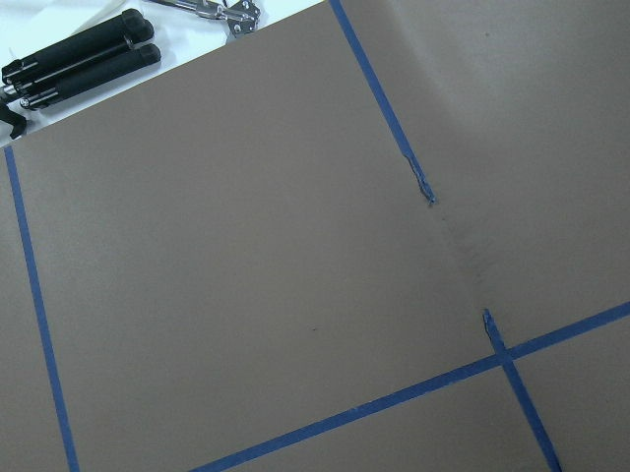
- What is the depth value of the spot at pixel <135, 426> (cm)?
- 43.3 centimetres or so.
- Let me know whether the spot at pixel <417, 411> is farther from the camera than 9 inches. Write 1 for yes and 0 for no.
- 1
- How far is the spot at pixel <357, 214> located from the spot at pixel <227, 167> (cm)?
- Roughly 14.5 centimetres.
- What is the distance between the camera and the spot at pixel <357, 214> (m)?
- 0.440 metres or so.
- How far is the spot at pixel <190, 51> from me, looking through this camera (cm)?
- That's 63.3 centimetres.
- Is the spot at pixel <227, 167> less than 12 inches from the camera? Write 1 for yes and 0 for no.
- 0
